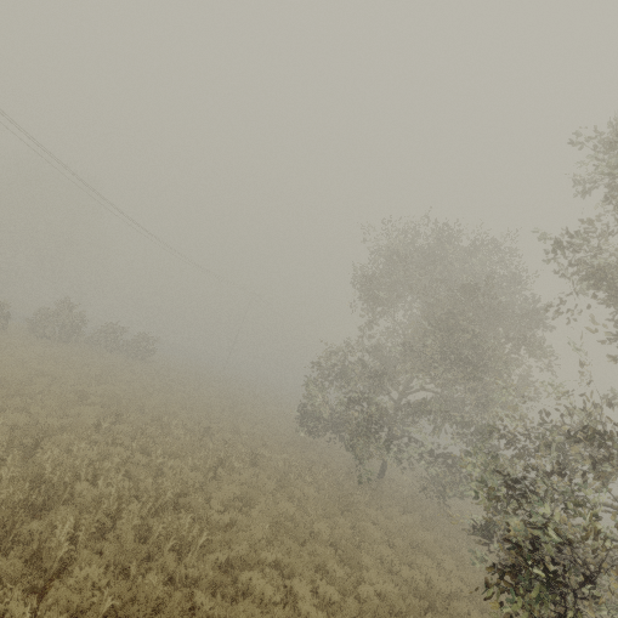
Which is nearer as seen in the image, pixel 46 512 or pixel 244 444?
pixel 46 512

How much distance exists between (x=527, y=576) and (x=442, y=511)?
569 inches

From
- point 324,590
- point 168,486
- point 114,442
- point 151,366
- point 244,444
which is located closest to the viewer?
point 324,590

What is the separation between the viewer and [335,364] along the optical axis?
2230 cm

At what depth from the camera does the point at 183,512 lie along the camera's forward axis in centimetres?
878

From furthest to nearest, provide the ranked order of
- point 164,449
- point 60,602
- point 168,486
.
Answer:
point 164,449 > point 168,486 > point 60,602

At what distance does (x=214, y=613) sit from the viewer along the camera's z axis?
21.7ft

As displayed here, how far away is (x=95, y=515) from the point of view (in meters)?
7.82

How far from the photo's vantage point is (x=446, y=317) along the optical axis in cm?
1801

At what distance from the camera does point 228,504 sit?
11.2m

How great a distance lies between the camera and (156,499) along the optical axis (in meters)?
9.25

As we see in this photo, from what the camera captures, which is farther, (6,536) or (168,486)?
(168,486)

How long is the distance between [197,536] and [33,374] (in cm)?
1402

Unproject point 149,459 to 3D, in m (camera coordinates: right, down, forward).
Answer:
(-5.13, 4.90, 12.10)

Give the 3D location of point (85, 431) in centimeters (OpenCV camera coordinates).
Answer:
(-723, 402, 1216)

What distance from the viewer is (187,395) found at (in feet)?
82.6

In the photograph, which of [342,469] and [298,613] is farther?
[342,469]

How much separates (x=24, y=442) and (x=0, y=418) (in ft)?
3.66

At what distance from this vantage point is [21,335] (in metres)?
25.5

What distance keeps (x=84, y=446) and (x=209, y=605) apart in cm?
661

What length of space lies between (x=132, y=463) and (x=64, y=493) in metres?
2.74

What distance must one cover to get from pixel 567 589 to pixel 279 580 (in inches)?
218
